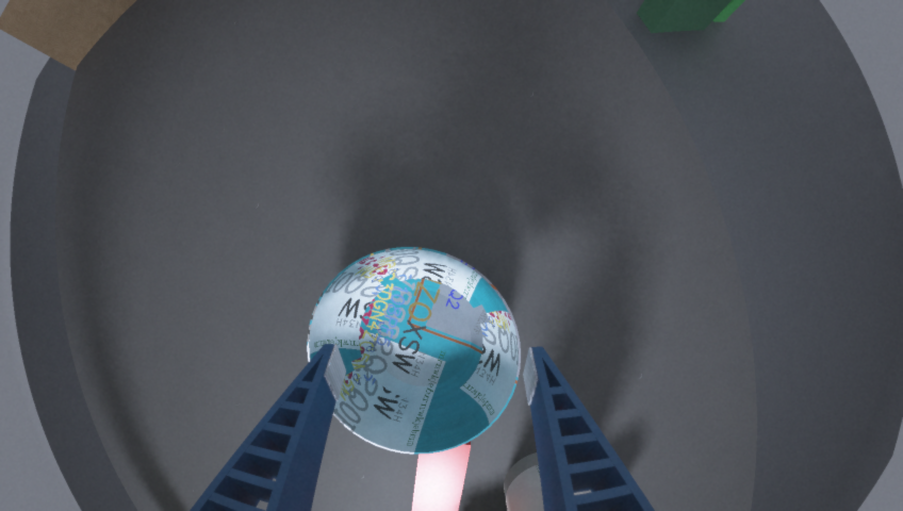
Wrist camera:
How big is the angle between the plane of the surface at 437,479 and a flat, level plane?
around 0 deg
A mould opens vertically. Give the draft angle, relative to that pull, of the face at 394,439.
around 7 deg
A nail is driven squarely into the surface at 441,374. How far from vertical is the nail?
around 0 deg
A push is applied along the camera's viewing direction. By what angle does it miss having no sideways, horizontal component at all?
around 3 deg
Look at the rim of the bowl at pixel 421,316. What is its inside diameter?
around 10 centimeters
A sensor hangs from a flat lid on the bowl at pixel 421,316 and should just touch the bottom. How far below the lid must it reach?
around 5 centimeters
